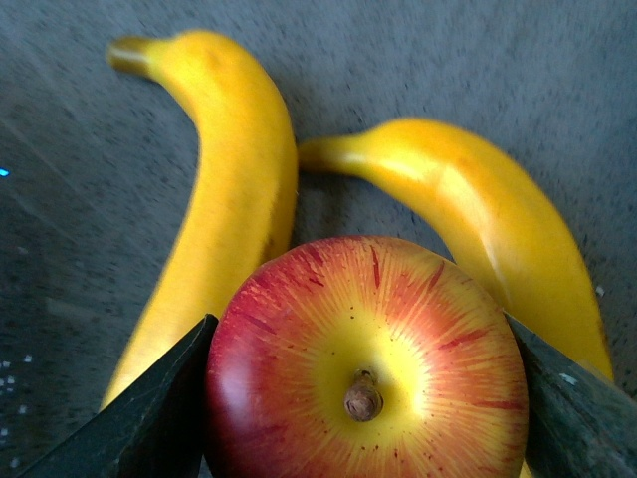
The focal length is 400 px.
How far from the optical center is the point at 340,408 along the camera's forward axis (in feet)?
0.229

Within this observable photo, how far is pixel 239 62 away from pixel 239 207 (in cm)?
6.9

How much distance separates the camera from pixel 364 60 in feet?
0.698

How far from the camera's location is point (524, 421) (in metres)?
0.070

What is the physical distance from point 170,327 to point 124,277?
5.6cm

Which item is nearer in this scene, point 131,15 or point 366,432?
point 366,432

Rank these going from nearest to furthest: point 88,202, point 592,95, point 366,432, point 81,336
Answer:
1. point 366,432
2. point 81,336
3. point 88,202
4. point 592,95

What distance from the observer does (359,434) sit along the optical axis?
2.68 inches

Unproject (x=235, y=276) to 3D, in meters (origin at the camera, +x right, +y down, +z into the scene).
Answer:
(-0.028, 0.010, 0.132)

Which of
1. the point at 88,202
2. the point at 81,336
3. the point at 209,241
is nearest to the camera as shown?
the point at 209,241

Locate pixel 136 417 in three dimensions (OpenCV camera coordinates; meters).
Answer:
(-0.029, 0.028, 0.064)

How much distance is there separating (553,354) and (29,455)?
173mm

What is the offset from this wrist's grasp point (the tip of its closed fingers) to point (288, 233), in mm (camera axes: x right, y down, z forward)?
(-20, -26, 49)

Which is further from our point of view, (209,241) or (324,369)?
(209,241)

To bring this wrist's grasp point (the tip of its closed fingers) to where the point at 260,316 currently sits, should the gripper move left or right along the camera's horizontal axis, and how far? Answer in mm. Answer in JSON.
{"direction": "left", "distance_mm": 20}

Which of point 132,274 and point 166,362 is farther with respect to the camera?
point 132,274

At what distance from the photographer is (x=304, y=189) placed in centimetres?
18.3

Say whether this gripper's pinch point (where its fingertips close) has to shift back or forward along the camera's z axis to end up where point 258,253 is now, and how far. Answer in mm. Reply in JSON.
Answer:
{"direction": "forward", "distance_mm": 36}

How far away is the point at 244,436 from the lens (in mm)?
69

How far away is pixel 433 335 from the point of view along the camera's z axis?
0.072 meters

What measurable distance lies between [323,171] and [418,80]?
79mm

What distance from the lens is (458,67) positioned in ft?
0.697

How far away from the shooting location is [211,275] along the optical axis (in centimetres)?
13.1

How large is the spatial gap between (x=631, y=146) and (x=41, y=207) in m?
0.285

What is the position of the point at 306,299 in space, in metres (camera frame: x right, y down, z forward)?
(-0.002, 0.010, 0.075)

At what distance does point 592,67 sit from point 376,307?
0.228 meters

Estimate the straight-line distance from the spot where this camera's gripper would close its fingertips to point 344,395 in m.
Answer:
0.032
